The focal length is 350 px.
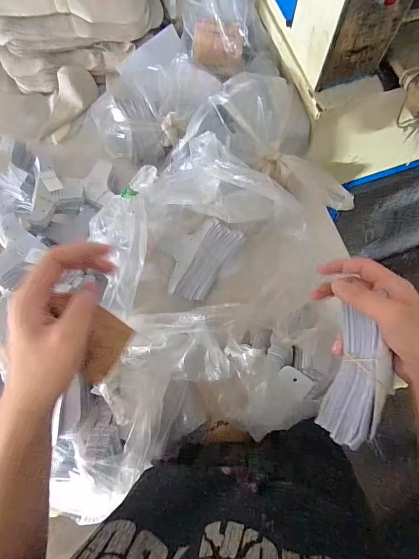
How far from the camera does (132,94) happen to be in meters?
0.63

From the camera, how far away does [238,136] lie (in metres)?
0.58

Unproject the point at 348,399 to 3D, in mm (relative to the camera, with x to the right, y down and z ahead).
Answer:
(137, 118, 349)

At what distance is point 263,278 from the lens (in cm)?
59.1

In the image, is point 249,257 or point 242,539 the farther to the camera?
point 249,257

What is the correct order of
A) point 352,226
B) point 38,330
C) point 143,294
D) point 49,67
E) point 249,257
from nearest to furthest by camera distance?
point 38,330
point 143,294
point 249,257
point 49,67
point 352,226

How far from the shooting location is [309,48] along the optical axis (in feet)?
1.81

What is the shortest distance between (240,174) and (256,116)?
0.20m

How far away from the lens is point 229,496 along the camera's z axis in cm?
36.0

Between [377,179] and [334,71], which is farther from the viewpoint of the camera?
[377,179]

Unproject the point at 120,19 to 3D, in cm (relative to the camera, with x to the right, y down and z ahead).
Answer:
(-16.3, -47.6, 63.8)

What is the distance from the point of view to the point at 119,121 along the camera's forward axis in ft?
2.06

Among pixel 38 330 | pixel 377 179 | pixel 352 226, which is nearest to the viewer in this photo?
pixel 38 330

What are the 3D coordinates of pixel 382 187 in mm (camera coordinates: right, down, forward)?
(488, -261, 995)

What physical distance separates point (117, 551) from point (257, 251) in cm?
44.8

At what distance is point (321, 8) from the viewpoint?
48.9 centimetres

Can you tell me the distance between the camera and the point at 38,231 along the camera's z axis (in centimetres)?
57.4

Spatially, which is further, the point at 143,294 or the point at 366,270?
the point at 143,294

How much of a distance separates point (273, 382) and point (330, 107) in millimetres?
470

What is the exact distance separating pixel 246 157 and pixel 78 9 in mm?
417

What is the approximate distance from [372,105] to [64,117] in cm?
60.0

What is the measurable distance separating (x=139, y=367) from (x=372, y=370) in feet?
0.90

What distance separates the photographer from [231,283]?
0.62m
